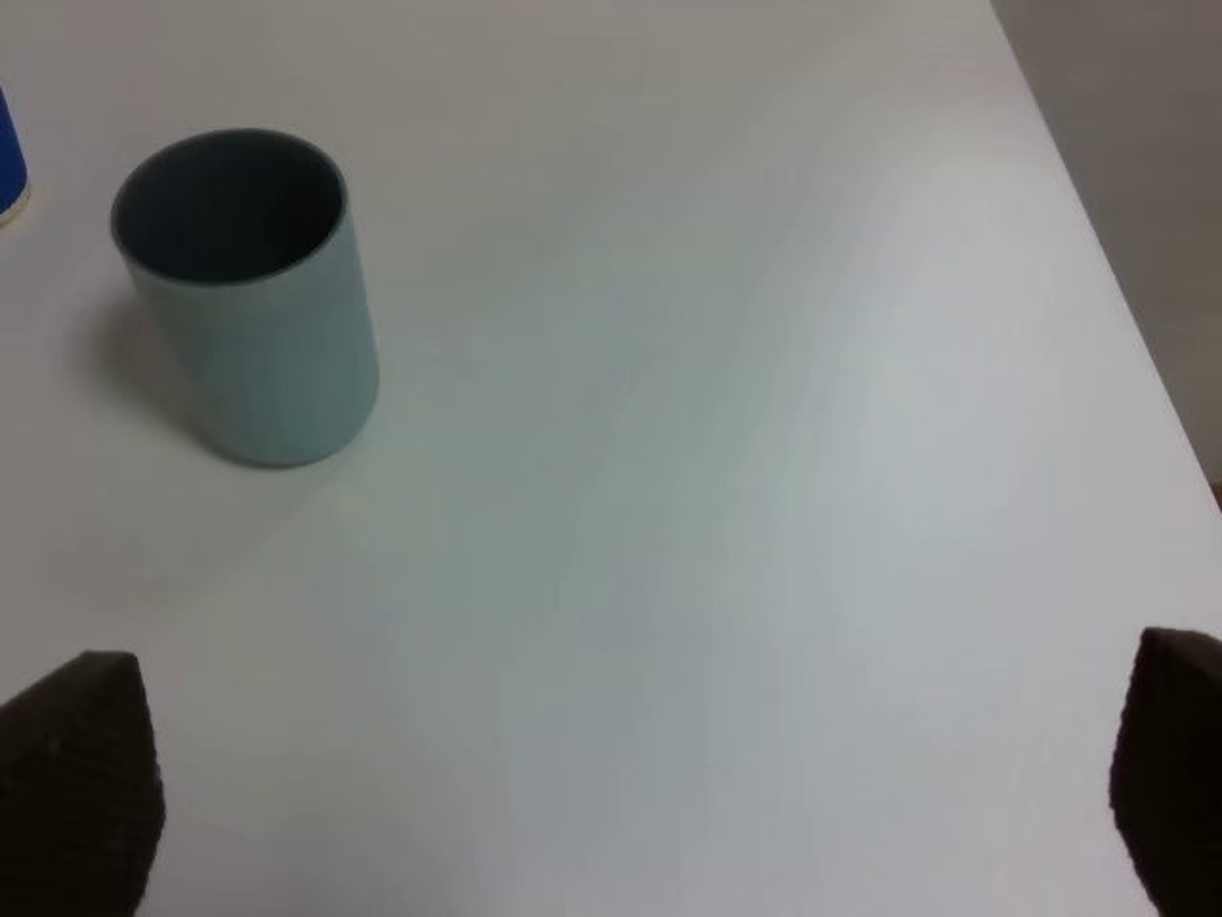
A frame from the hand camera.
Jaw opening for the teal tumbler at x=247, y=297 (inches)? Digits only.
2.4
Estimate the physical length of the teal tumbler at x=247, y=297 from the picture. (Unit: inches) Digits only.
4.3
